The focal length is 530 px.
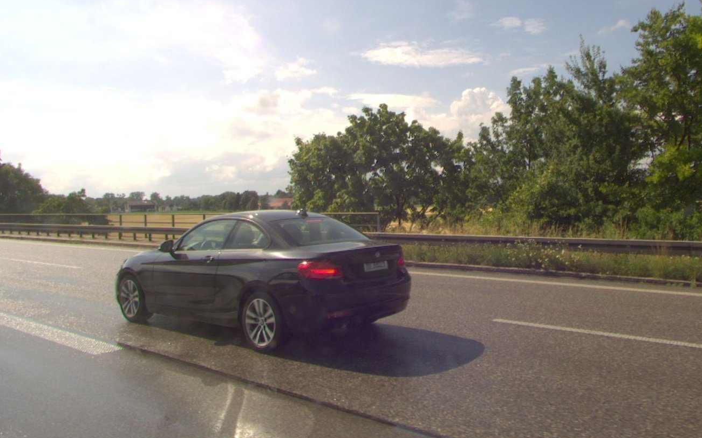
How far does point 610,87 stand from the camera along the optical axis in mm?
15455

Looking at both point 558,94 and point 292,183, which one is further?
point 292,183

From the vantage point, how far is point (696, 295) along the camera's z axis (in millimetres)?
8439

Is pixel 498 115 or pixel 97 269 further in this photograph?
pixel 498 115

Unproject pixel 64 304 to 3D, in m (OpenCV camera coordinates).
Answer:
(-4.46, 1.28, 8.77)

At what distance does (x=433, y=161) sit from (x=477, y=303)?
63.7 ft

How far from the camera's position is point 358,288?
16.9 feet

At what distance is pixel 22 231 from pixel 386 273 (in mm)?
34968

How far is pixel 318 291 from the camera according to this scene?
496 cm

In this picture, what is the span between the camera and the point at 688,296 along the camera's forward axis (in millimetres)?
8347

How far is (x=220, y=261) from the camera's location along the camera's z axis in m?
6.06

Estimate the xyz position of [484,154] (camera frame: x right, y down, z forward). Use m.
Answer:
(5.33, -2.46, 20.63)

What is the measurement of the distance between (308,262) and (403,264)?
116cm

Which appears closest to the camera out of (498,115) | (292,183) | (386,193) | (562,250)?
(562,250)

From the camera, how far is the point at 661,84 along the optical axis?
49.1 ft

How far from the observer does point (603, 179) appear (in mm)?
17744

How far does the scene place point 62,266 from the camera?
14.8m

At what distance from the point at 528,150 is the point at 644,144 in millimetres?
6078

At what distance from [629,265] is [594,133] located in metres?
6.11

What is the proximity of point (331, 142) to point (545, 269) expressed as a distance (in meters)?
14.8

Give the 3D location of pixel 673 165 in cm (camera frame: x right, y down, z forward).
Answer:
(893, -143, 1393)

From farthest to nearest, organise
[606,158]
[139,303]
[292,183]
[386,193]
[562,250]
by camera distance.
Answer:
[292,183]
[386,193]
[606,158]
[562,250]
[139,303]

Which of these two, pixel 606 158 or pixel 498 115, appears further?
pixel 498 115
